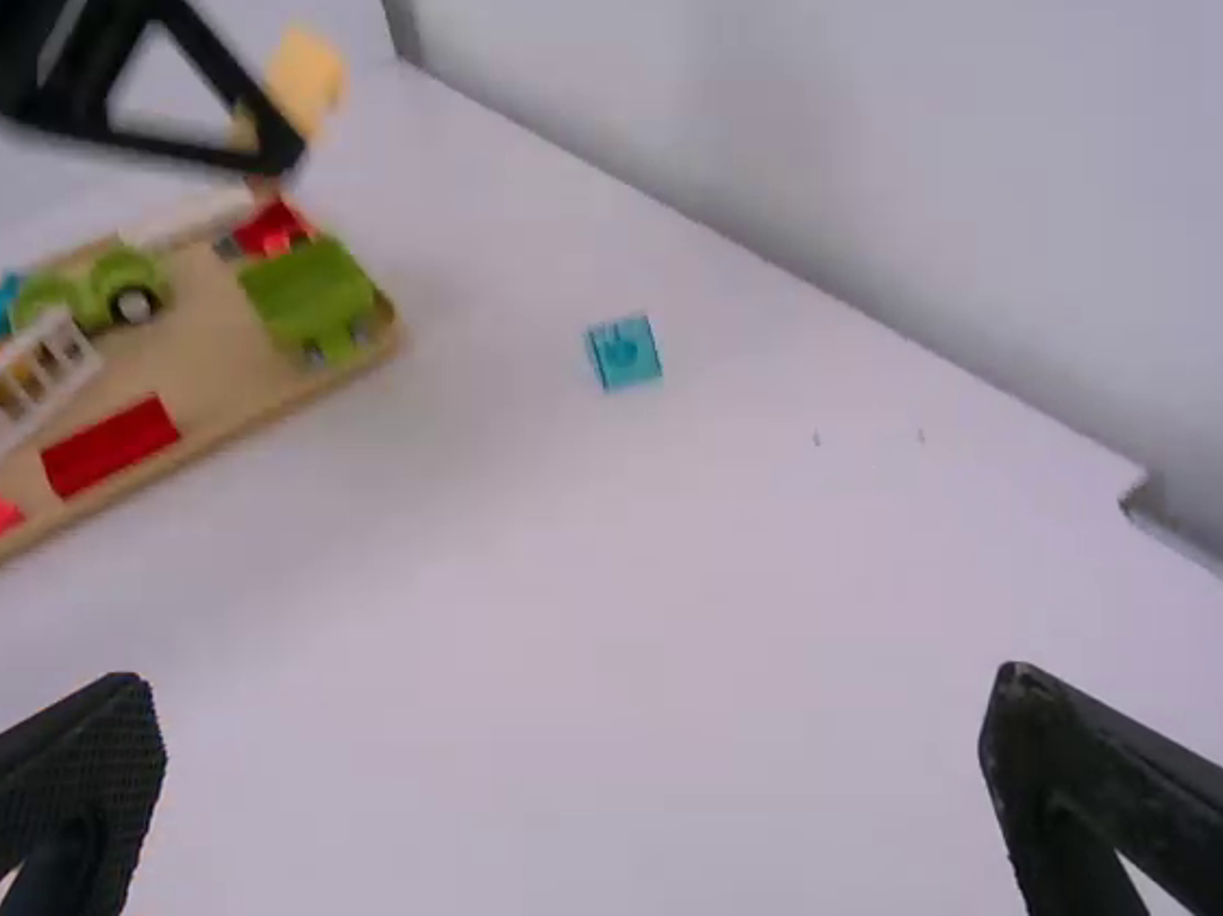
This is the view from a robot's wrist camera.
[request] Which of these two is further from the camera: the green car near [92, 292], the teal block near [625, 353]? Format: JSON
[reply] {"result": "green car"}
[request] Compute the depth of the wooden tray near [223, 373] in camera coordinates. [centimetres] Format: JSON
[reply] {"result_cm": 50.2}
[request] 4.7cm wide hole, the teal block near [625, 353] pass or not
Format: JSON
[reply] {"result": true}
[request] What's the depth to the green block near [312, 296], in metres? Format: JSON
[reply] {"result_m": 0.484}
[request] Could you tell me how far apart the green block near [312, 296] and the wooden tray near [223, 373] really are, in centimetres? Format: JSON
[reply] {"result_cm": 7.5}
